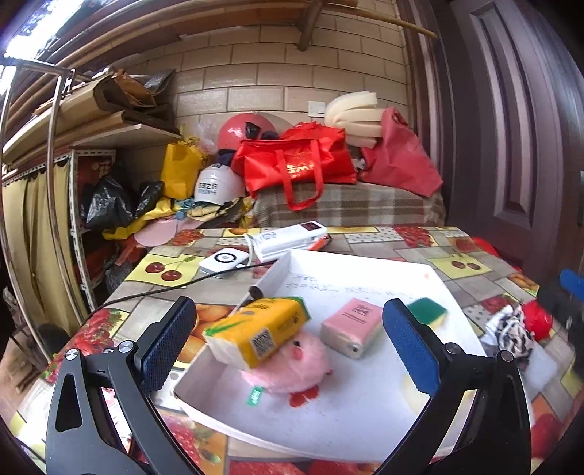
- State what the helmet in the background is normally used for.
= Protecting the wearer's head
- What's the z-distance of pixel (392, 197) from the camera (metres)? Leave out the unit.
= 0.719
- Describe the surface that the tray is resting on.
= A table with a colourful patterned tablecloth
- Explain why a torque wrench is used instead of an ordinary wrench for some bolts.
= A torque wrench lets you tighten a bolt to a set torque, so it is neither too loose nor too tight.
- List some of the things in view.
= There is a white tray holding a yellow pack and some pink and green items, with a red bag, a helmet and a metal rack behind it.
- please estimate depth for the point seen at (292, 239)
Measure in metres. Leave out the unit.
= 0.435
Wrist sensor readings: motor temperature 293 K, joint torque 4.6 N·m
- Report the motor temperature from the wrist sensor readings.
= The motor temperature is 293 K.
